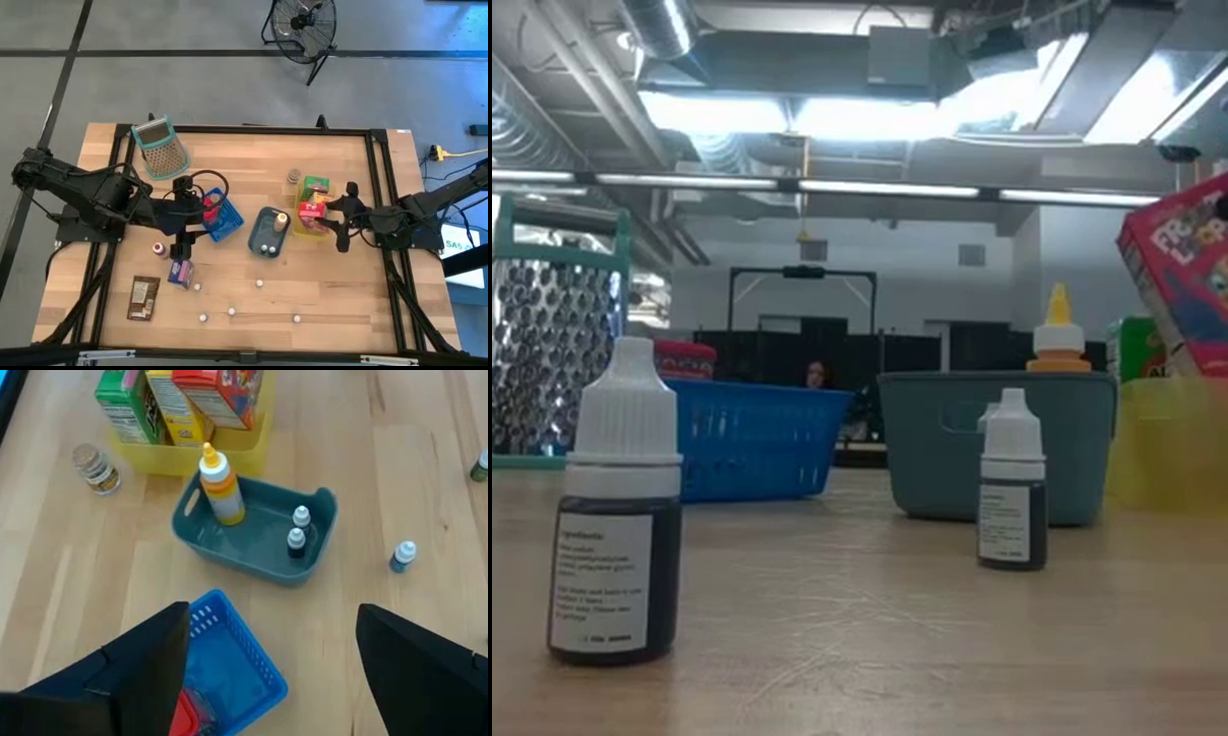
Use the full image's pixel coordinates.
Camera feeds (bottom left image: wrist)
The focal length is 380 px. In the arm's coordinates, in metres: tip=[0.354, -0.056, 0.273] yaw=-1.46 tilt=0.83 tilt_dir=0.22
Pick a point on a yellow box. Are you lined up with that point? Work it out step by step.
Yellow box: at (171, 401)
Going straight down, the gripper lands at: (288, 710)
Gap right in the picture: about -0.105 m
Gap up in the picture: about 0.304 m
Picture right, in the arm's axes = (cos(yaw), sin(yaw)) = (cos(-1.46), sin(-1.46)) = (0.111, -0.994)
Picture up, in the arm's axes = (-sin(yaw), cos(yaw)) = (0.994, 0.111)
Move = gap right * picture right + gap up * picture up = -0.105 * (0.111, -0.994) + 0.304 * (0.994, 0.111) = (0.291, 0.138) m
Goal = tip + move = (0.354, -0.056) + (0.291, 0.138) = (0.645, 0.082) m
Distance to move = sqrt(0.291^2 + 0.138^2) = 0.322 m
Lined up (within 0.02 m)? 0.322 >= 0.02, so no
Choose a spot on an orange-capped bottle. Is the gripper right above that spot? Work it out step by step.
Orange-capped bottle: at (218, 486)
Going straight down, the gripper lands at: (288, 710)
Gap right in the picture: about -0.054 m
Gap up in the picture: about 0.197 m
Picture right, in the arm's axes = (cos(yaw), sin(yaw)) = (cos(-1.46), sin(-1.46)) = (0.111, -0.994)
Picture up, in the arm's axes = (-sin(yaw), cos(yaw)) = (0.994, 0.111)
Move = gap right * picture right + gap up * picture up = -0.054 * (0.111, -0.994) + 0.197 * (0.994, 0.111) = (0.190, 0.076) m
Goal = tip + move = (0.354, -0.056) + (0.190, 0.076) = (0.544, 0.020) m
Distance to move = sqrt(0.190^2 + 0.076^2) = 0.205 m
Lined up (within 0.02 m)? 0.205 >= 0.02, so no
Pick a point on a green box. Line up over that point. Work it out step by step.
Green box: at (126, 389)
Going straight down, the gripper lands at: (288, 710)
Gap right in the picture: about -0.142 m
Gap up in the picture: about 0.294 m
Picture right, in the arm's axes = (cos(yaw), sin(yaw)) = (cos(-1.46), sin(-1.46)) = (0.111, -0.994)
Picture up, in the arm's axes = (-sin(yaw), cos(yaw)) = (0.994, 0.111)
Move = gap right * picture right + gap up * picture up = -0.142 * (0.111, -0.994) + 0.294 * (0.994, 0.111) = (0.276, 0.174) m
Goal = tip + move = (0.354, -0.056) + (0.276, 0.174) = (0.630, 0.118) m
Distance to move = sqrt(0.276^2 + 0.174^2) = 0.326 m
Lined up to begin with (within 0.02 m)? 0.326 >= 0.02, so no
